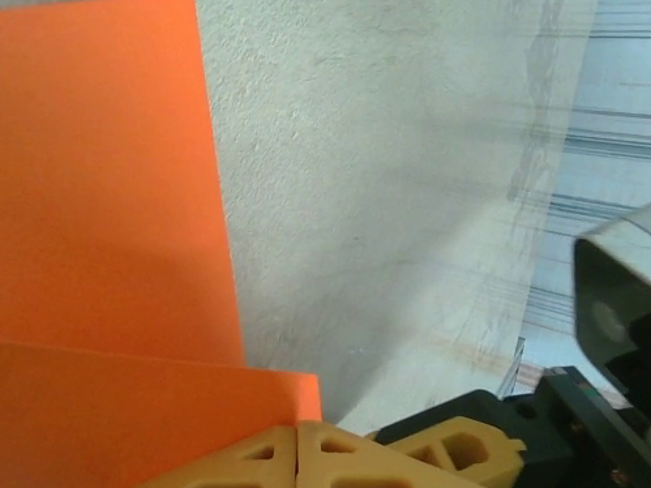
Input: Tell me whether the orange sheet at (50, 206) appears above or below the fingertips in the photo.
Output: Above.
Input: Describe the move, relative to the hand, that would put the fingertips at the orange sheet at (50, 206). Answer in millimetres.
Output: Left 35 millimeters, up 47 millimeters, back 0 millimeters.
